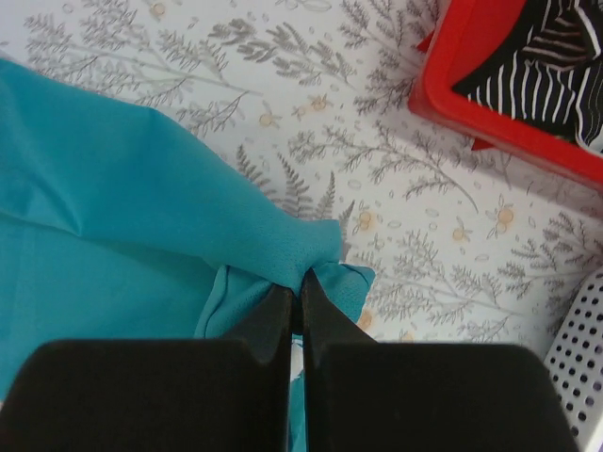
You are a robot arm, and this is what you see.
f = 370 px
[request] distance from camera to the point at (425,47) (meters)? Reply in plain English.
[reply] Looking through the camera, the point at (425,47) is about 0.275 meters away.
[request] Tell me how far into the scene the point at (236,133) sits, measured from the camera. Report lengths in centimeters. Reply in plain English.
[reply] The distance from the camera to the point at (236,133) is 27.5 centimeters.
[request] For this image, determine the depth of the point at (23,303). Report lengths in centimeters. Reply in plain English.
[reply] The distance from the camera to the point at (23,303) is 24.8 centimeters.
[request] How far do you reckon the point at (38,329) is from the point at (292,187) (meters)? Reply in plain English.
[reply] The real-world distance between the point at (38,329) and the point at (292,187) is approximately 0.202 meters.
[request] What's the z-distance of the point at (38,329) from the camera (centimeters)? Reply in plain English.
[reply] The distance between the lens and the point at (38,329) is 25.0 centimeters.
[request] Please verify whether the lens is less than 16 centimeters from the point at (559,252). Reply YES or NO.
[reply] NO
